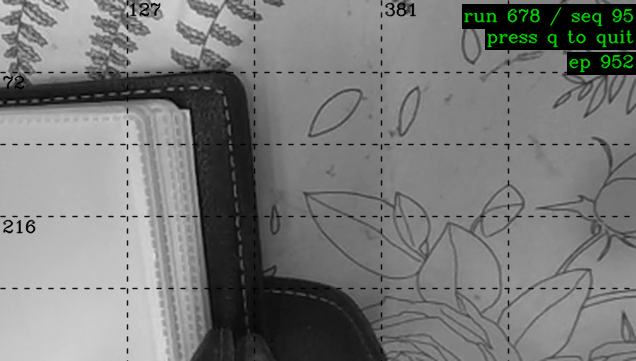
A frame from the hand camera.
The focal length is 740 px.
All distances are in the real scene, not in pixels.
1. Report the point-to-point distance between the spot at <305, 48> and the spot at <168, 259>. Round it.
around 5 cm
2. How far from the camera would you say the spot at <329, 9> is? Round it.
around 14 cm
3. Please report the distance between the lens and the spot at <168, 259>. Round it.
around 14 cm
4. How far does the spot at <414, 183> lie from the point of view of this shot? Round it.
around 14 cm
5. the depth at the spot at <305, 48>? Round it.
around 14 cm
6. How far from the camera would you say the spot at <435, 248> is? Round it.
around 14 cm
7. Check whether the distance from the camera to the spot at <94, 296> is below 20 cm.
yep
